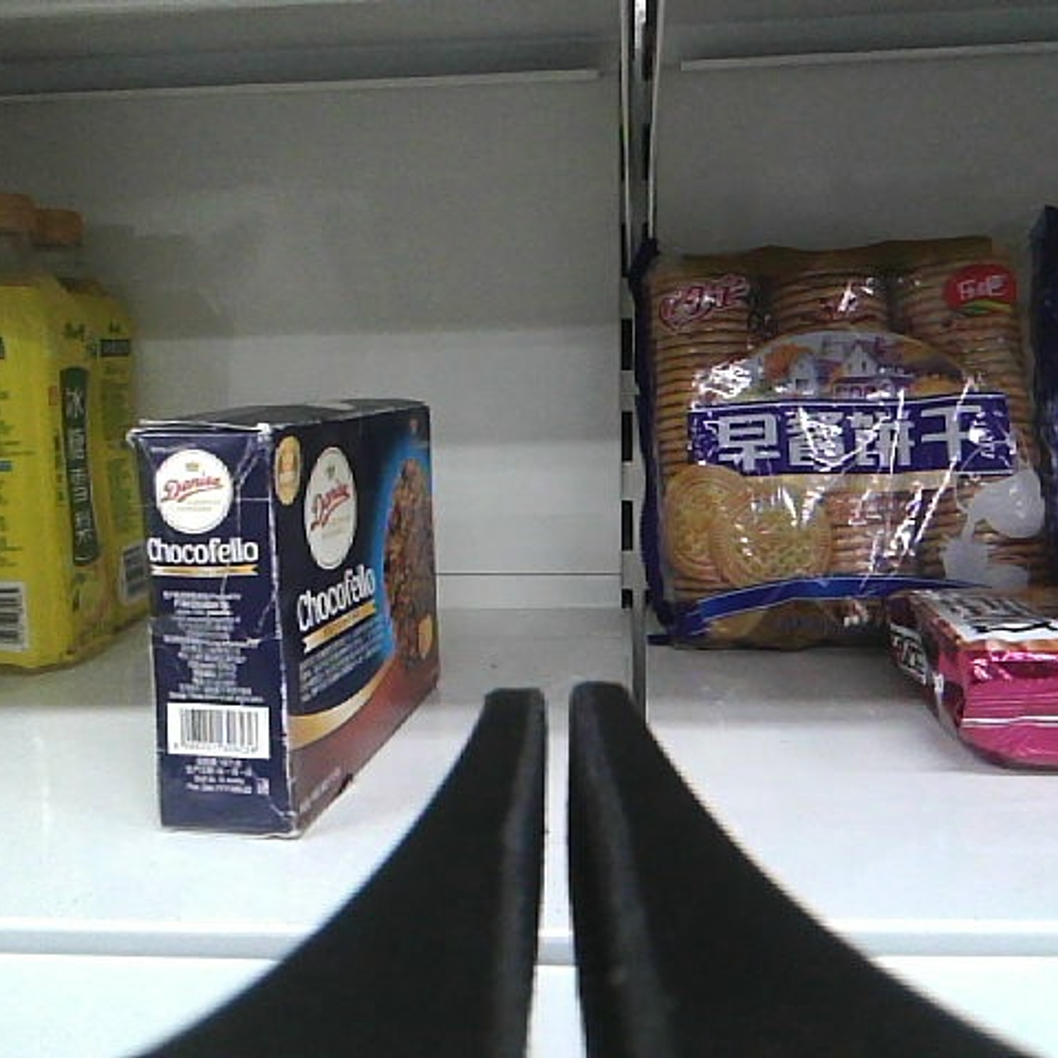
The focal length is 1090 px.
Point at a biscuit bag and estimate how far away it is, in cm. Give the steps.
Pixel: (843, 452)
Edges: (823, 251), (854, 640)
Size in pixels = √((854 - 823)² + (640 - 251)²) = 390 px
Real size ≈ 17.9 cm
Depth = focal length × real size / size in pixels = 1090 × 17.9 / 390 = 50.0 cm
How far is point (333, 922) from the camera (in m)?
0.074
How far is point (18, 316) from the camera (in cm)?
48.0
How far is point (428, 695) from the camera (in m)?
0.451
